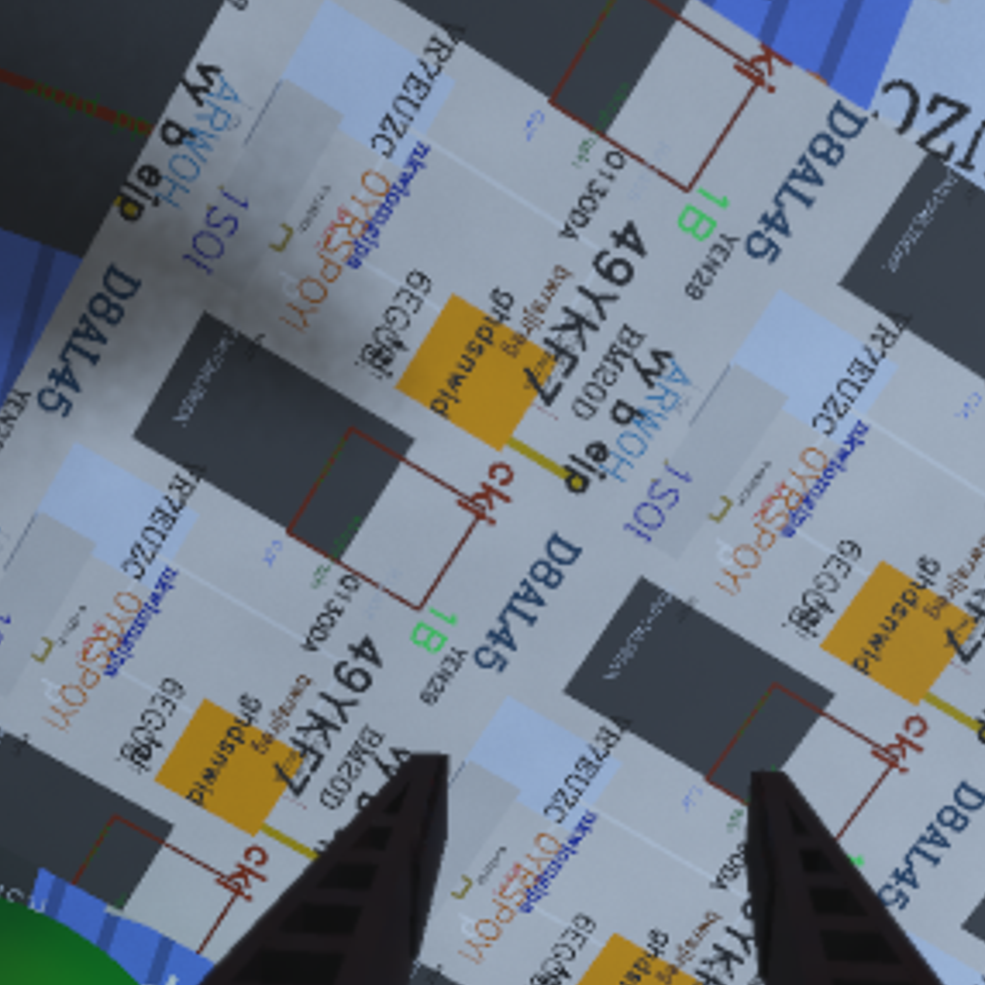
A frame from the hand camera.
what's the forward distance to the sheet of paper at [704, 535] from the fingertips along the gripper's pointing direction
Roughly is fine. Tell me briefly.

9 cm from the fingertips.

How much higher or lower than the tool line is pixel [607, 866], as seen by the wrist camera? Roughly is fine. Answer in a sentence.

Nudge it 7 cm down.

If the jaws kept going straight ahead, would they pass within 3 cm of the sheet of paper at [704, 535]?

Yes.

